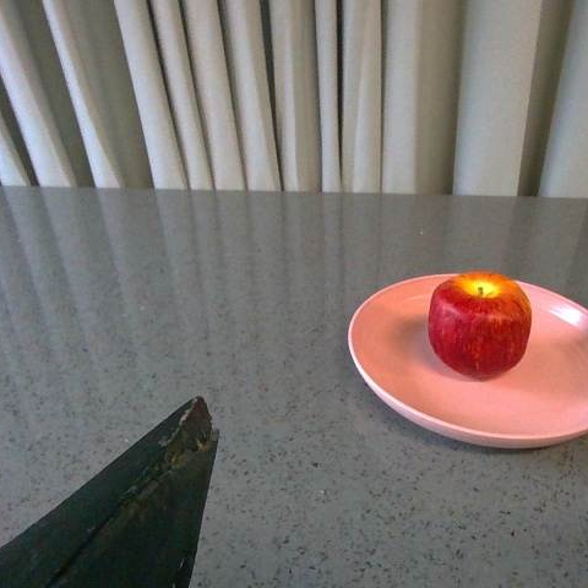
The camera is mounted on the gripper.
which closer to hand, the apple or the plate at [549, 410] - the apple
